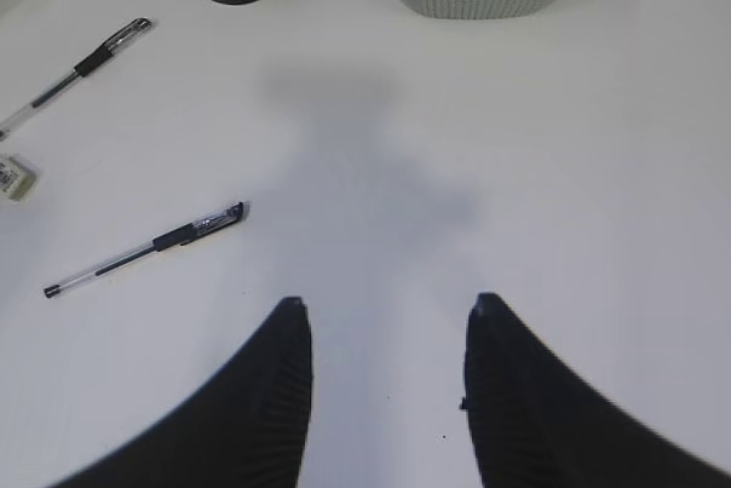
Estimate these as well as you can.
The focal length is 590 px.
To reach the eraser from the image centre, should the gripper move towards or away from the image's left edge?
1: towards 2: away from
1
Suppose a robot must pull the eraser, not push it, so it ends up further off-centre in the image. Which side of the eraser should the gripper hold, right or left?
1: right 2: left
2
